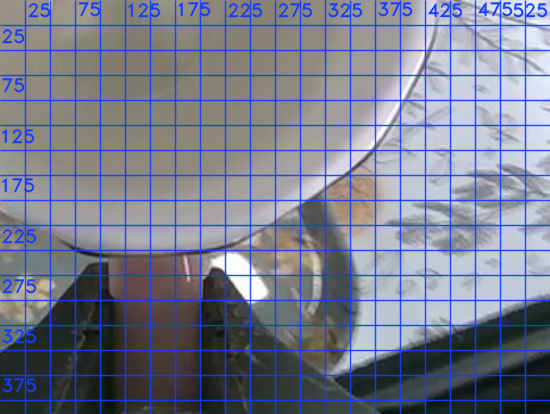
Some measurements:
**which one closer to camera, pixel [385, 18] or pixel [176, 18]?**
Pixel [385, 18]

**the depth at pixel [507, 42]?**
Around 9.5 in

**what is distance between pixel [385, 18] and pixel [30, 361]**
Around 2.7 in

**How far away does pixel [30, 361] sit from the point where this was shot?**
Around 3.5 in

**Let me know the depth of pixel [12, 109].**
Around 4.5 in

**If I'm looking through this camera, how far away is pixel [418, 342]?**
Around 11.0 in

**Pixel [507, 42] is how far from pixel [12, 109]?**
Around 6.7 in

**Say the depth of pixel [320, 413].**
Around 3.0 in

